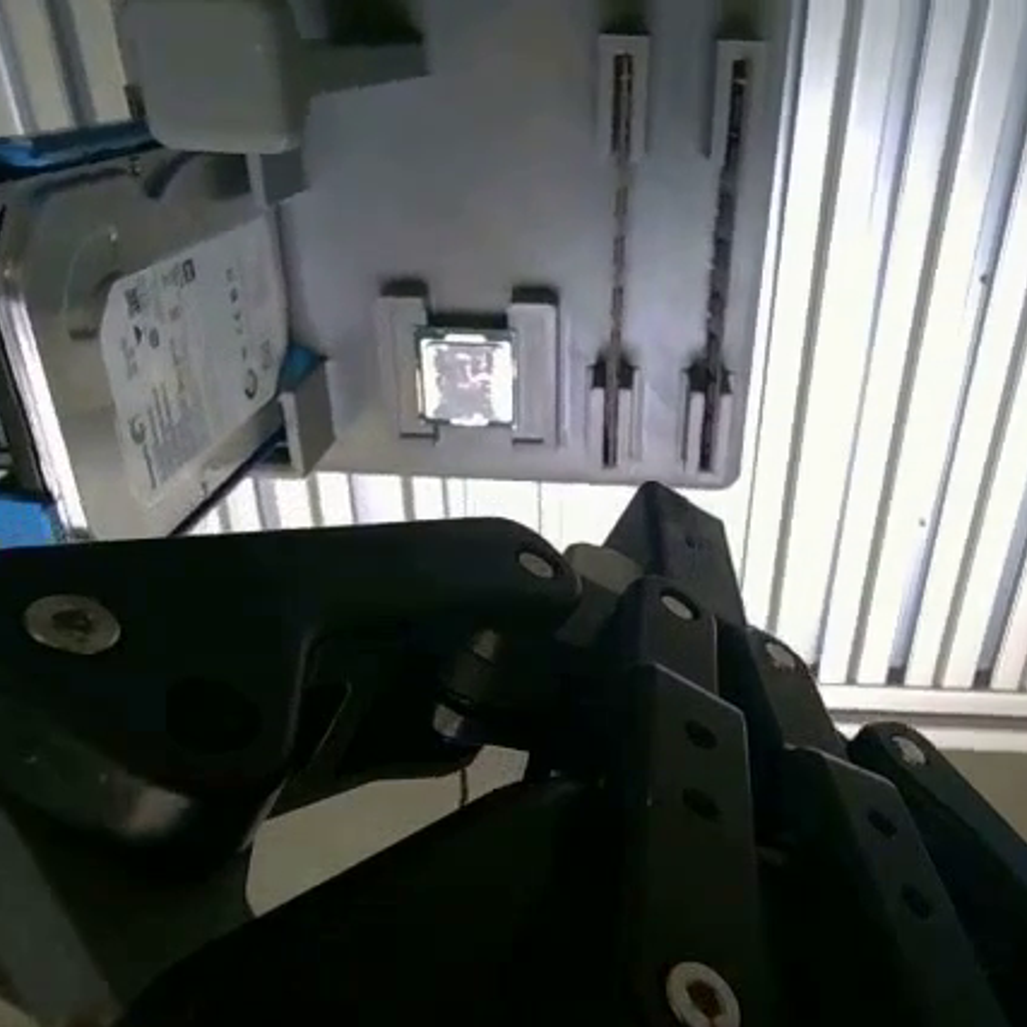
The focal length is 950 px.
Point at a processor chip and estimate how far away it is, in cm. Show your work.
Pixel: (465, 361)
Opposite edges: (467, 330), (467, 424)
Apparent size = 424 - 330 = 94 px
Actual size ≈ 3.4 cm
Depth = focal length · actual size / apparent size = 950 · 3.4 / 94 = 34.4 cm
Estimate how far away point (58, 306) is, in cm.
21.6
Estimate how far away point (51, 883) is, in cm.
6.4
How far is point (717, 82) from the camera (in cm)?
28.7
